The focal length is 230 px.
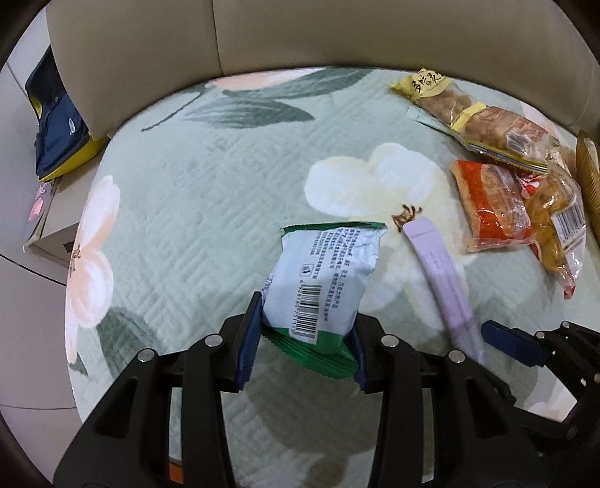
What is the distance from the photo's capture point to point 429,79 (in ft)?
0.53

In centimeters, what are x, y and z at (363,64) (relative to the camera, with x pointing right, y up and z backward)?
(7.3, 20.0, -19.8)

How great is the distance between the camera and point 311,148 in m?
0.17

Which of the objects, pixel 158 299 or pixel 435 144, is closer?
pixel 158 299

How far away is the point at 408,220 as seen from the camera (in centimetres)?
14.2

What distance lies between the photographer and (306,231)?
0.382 ft

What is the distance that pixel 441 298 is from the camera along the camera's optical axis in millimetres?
123

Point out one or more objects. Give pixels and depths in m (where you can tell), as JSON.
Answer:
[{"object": "snack packet", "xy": [319, 285], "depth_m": 0.095}, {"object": "sachet", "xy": [443, 273], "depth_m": 0.128}, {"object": "pale box", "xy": [52, 225]}, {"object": "quilted floral cover", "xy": [210, 180], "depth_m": 0.164}, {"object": "orange biscuit packet", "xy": [494, 210], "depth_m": 0.113}]

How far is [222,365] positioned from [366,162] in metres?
0.16

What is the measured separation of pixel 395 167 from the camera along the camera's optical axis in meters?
0.16

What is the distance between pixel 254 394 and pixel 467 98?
303 mm

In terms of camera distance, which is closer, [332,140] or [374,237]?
[374,237]

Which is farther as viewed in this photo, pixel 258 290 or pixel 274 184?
pixel 274 184

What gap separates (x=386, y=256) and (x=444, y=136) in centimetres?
13.7

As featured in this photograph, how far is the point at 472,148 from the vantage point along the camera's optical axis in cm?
14.0

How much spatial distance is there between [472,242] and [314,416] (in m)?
0.15

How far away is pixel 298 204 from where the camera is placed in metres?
0.15

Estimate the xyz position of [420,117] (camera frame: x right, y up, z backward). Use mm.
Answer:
(115, 118, -175)
